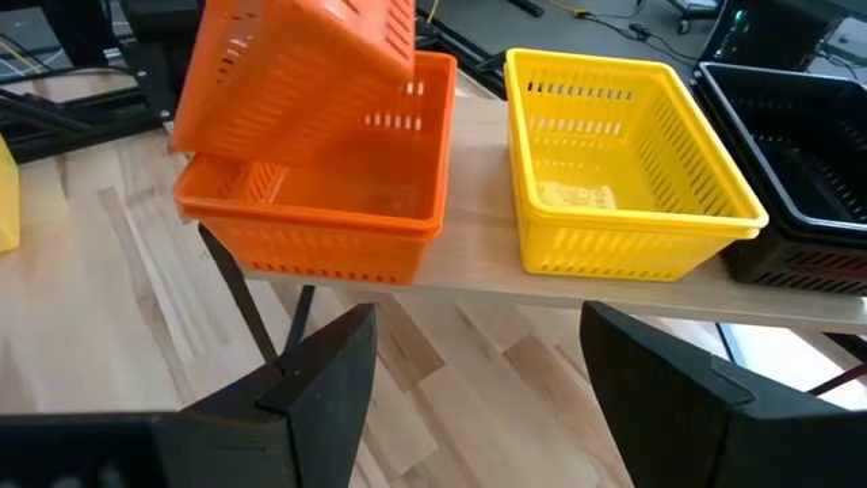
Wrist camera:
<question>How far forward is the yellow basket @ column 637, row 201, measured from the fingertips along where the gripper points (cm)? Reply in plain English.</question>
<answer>To be level with the yellow basket @ column 637, row 201, the gripper must still advance 18.7 centimetres.</answer>
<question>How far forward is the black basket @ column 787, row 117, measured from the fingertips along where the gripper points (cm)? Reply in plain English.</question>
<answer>To be level with the black basket @ column 787, row 117, the gripper must still advance 23.4 centimetres.</answer>
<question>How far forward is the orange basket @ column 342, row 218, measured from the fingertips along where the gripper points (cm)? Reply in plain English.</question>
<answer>To be level with the orange basket @ column 342, row 218, the gripper must still advance 7.8 centimetres.</answer>
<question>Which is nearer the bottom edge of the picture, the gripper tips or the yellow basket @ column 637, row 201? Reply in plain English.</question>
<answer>The gripper tips are nearer the bottom of the picture than the yellow basket @ column 637, row 201.</answer>
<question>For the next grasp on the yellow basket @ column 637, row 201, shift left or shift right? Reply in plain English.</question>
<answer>Relative to my fingers, the yellow basket @ column 637, row 201 is on my right.</answer>
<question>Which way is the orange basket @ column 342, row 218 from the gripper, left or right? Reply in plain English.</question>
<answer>The side of the gripper that the orange basket @ column 342, row 218 is on is the left.</answer>
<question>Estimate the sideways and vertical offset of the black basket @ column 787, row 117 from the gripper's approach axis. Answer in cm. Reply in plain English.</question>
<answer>The sideways and vertical offset from the gripper's axis to the black basket @ column 787, row 117 is 24.1 centimetres right and 3.0 centimetres up.</answer>
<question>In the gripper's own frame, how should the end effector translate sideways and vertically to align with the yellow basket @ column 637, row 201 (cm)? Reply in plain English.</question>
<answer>The alignment correction needed for the yellow basket @ column 637, row 201 in the gripper's own frame is 11.8 centimetres right and 2.0 centimetres down.</answer>
